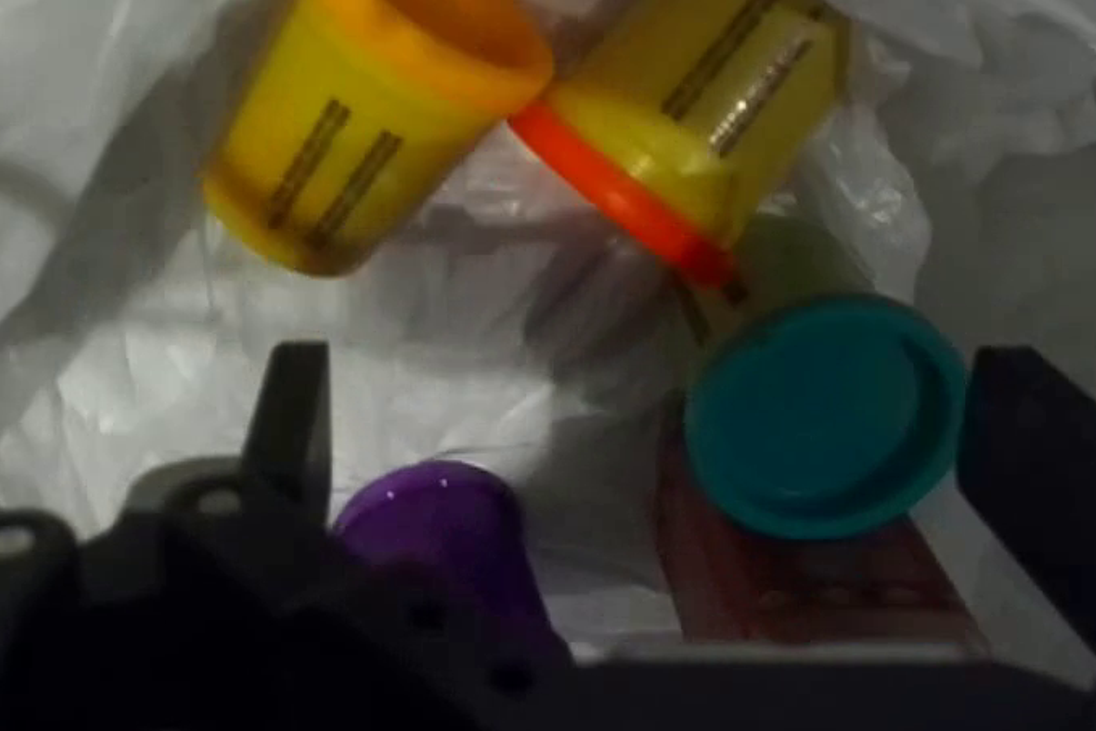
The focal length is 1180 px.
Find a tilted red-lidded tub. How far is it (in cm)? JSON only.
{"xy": [704, 78], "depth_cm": 20.3}
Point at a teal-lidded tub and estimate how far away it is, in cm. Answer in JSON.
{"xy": [825, 421], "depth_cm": 22.2}
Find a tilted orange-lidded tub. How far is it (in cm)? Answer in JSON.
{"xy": [313, 142], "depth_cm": 20.5}
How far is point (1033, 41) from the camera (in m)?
0.187
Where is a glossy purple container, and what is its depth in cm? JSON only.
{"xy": [439, 520], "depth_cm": 26.5}
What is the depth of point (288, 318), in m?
0.261
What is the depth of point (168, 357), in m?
0.264
